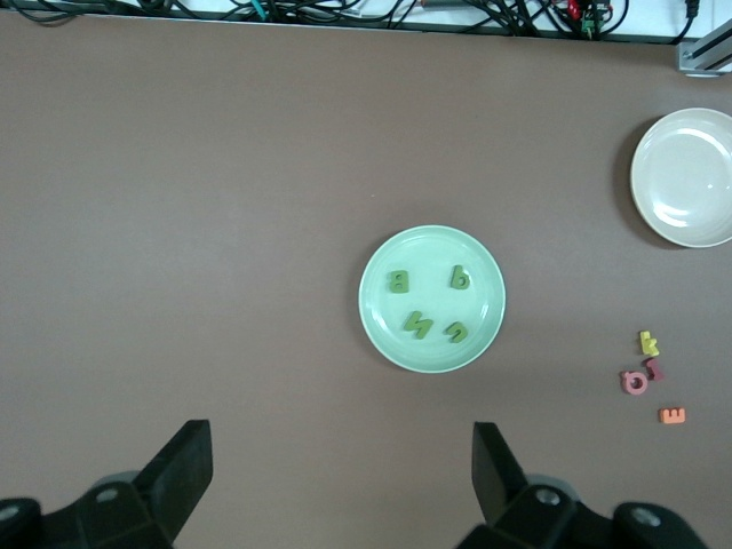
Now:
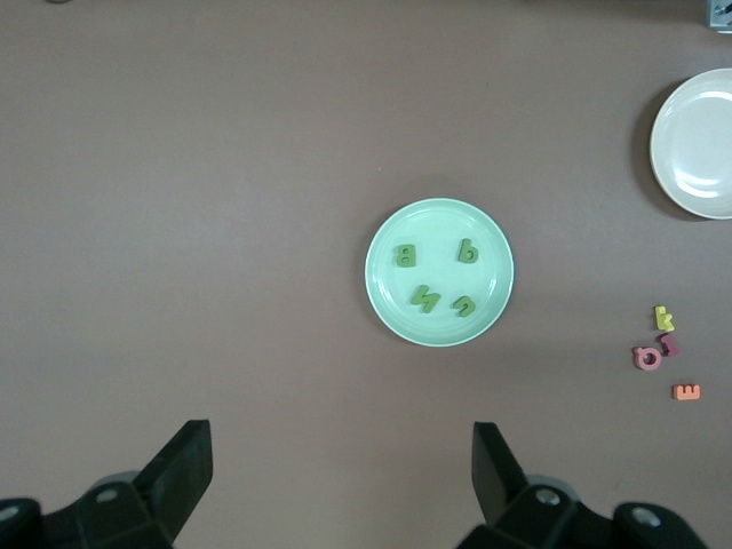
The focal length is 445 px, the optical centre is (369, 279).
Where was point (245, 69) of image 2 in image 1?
[240, 96]
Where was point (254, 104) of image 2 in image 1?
[248, 131]
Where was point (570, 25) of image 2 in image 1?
[553, 64]
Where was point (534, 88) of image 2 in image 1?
[521, 121]
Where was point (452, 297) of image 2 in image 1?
[445, 323]
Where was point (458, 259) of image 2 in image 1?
[450, 285]
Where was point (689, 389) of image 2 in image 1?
[674, 412]
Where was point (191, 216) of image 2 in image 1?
[182, 241]
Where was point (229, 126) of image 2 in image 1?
[223, 151]
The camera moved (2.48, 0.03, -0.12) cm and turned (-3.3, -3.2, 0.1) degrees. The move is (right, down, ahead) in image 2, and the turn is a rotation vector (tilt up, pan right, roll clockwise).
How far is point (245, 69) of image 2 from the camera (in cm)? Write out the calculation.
In image 1: (240, 96)
Lens distortion: small
Without the rotation = (240, 96) rotated by (3.3, 3.2, -0.1) degrees = (263, 68)
Shift in x = 263 − 245 = 18 px
Pixels from centre = 263 − 369 = -106 px
Depth = (focal length × move right − pixels from centre × move ahead) / shift = (445 × 2.48 − (-106) × (-0.12)) / 18 = (1103.6 − 12.72) / 18 = 1090.88 / 18 = 60.6 cm
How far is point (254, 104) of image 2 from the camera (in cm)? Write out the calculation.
In image 1: (248, 131)
Lens distortion: small
Without the rotation = (248, 131) rotated by (3.3, 3.2, -0.1) degrees = (272, 104)
Shift in x = 272 − 254 = 18 px
Pixels from centre = 272 − 369 = -97 px
Depth = (focal length × move right − pixels from centre × move ahead) / shift = (445 × 2.48 − (-97) × (-0.12)) / 18 = (1103.6 − 11.64) / 18 = 1091.96 / 18 = 60.7 cm
